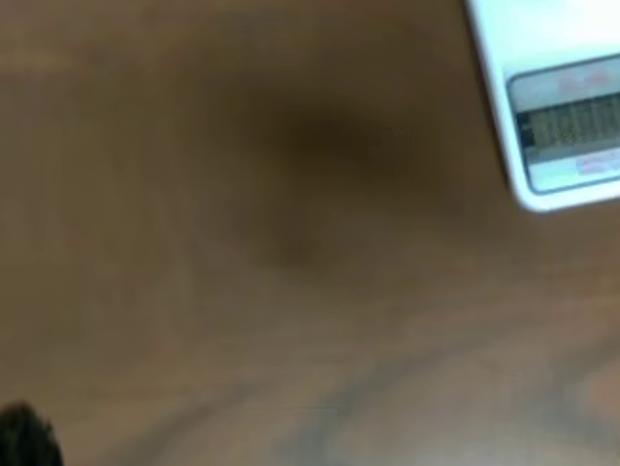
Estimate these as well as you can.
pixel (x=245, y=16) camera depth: 320 millimeters
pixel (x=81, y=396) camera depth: 301 millimeters
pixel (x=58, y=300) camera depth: 310 millimeters
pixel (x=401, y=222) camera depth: 292 millimeters
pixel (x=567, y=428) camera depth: 267 millimeters
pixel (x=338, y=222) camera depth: 296 millimeters
